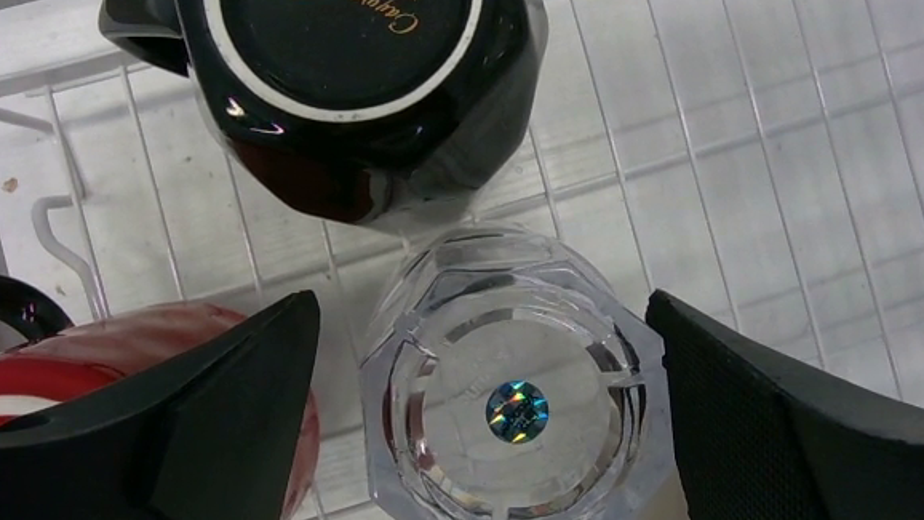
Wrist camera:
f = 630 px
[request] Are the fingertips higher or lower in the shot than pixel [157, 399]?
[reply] Higher.
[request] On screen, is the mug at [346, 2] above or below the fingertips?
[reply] Above.
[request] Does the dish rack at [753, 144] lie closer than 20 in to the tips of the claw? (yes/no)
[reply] Yes.
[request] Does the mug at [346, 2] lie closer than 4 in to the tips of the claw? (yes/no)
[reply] Yes.
